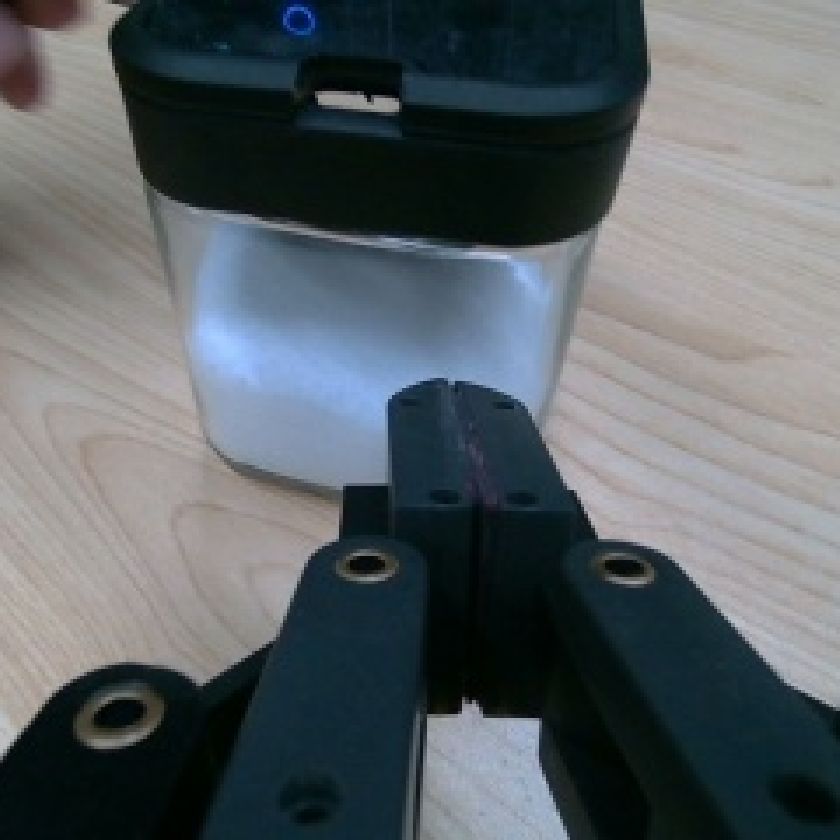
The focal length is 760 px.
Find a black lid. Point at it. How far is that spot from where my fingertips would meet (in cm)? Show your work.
Where the fingertips would meet: at (447, 464), depth ≈ 11.2 cm
Black lid: at (467, 152), depth ≈ 9.5 cm
Ahead = object depth - fingertip depth = 9.5 - 11.2 = -1.7 cm
Right of the fingertips ≈ 0.1 cm
Down from the fingertips ≈ -4.0 cm
Total distance = √(ahead² + right² + down²) = √((-1.7)² + 0.1² + (-4.0)²) = 4.3 cm
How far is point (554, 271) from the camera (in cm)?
11.5
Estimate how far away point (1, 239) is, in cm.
21.7
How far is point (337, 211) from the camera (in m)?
0.104
